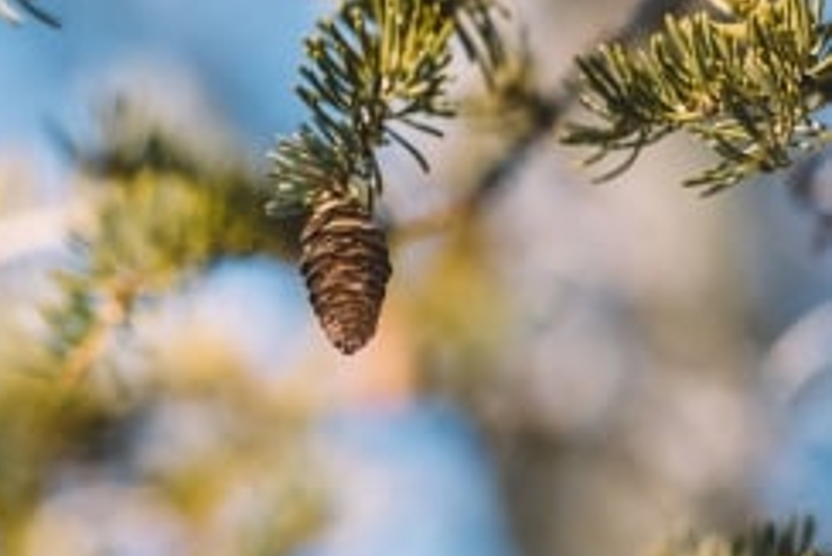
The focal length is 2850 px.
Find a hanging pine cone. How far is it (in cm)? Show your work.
Pixel: (346, 271)
Endpoints: (335, 199), (352, 349)
Size in the image = √((352 - 335)² + (349 - 199)²) = 151 px
Real size ≈ 3.8 cm
Distance from the camera = focal length · real size / size in the image = 2850 · 3.8 / 151 = 71.7 cm
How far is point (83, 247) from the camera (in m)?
0.95
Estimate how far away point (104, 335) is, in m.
0.94
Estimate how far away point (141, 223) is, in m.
0.94
